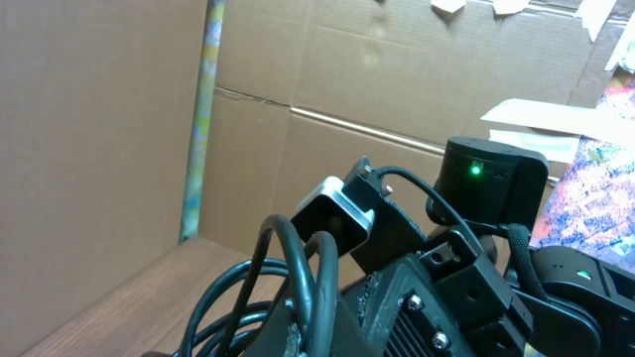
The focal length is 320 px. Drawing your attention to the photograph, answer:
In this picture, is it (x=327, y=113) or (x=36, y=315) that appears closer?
(x=36, y=315)

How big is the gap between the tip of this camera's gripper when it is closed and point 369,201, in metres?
0.108

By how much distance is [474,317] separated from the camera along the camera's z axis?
0.527 ft

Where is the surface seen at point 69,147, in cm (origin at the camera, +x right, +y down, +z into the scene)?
(-39.4, -5.0, 50.6)

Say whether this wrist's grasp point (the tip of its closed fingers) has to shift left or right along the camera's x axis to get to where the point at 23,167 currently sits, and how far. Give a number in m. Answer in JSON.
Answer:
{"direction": "left", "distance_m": 0.414}

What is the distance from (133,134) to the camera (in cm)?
62.5

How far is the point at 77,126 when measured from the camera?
19.96 inches

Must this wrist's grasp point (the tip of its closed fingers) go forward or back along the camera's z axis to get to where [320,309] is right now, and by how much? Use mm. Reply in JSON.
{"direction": "back", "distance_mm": 26}

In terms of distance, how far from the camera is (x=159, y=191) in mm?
756

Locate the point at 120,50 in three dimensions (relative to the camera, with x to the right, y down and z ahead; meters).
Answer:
(-0.334, -0.218, 0.539)

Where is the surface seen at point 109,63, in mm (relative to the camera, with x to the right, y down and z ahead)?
(-345, -190, 527)

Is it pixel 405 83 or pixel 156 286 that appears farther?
pixel 156 286

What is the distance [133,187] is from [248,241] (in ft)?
1.137

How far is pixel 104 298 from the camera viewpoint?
2.207 feet

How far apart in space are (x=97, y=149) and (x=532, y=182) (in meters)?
0.630

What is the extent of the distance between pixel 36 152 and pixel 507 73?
0.819 m

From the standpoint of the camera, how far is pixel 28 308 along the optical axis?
0.524 m

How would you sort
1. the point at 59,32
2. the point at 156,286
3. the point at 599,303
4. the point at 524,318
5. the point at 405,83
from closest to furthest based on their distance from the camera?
the point at 524,318
the point at 599,303
the point at 59,32
the point at 405,83
the point at 156,286

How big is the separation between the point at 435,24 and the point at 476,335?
64.5cm

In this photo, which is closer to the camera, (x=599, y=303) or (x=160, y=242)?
(x=599, y=303)

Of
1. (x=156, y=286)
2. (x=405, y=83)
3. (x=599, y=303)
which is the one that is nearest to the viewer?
(x=599, y=303)

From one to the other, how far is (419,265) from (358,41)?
62.6 cm

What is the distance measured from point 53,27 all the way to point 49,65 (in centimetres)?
5.2

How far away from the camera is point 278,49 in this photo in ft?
2.453

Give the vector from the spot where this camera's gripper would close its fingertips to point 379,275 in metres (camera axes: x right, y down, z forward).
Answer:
(0.035, 0.020, 0.083)

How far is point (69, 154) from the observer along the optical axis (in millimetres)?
509

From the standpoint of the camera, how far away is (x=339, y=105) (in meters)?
0.740
